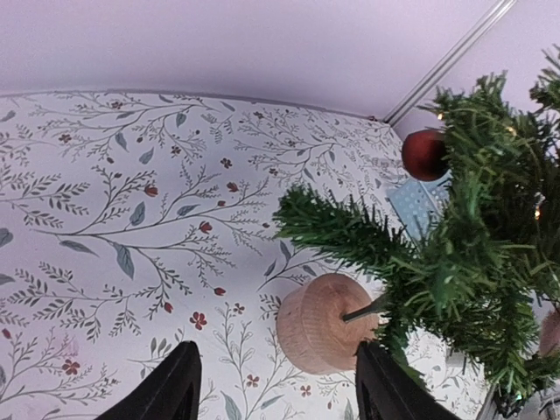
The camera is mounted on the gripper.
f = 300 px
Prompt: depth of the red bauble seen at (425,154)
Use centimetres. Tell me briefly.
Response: 23.4 cm, roughly.

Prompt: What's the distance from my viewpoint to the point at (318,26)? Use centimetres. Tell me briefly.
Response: About 45.4 cm from the camera.

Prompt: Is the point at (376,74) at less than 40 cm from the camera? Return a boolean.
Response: false

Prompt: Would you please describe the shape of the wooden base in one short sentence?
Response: The wooden base is a short, rounded cylinder.

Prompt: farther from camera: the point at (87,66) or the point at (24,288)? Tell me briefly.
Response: The point at (87,66), by depth.

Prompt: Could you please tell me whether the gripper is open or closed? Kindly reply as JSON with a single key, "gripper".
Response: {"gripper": "open"}

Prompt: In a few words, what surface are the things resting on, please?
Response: A white cloth with a leafy floral print

